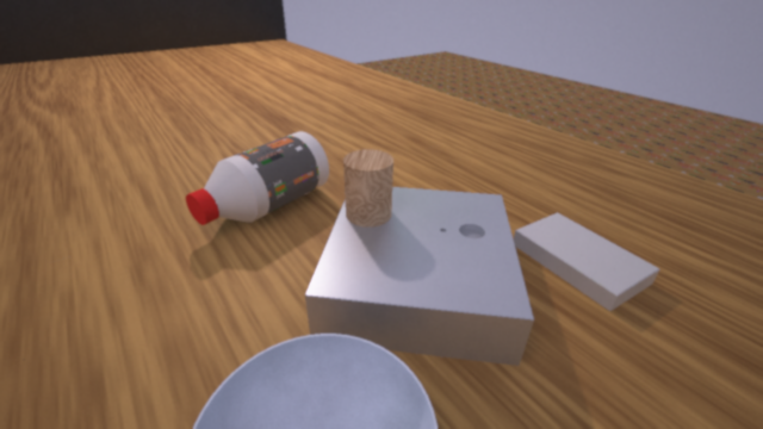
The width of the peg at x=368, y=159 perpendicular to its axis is 3.8 centimeters.
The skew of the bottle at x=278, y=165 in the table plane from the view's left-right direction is 52°.
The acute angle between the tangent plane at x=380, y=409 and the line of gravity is 45°.
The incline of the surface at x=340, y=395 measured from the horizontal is 42°.
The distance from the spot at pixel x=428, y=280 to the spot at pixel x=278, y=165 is 19.4 centimeters.
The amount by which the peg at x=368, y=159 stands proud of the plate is 4.9 centimeters.
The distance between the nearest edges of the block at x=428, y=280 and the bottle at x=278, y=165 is 5.5 centimeters.
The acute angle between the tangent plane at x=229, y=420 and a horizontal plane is 65°.
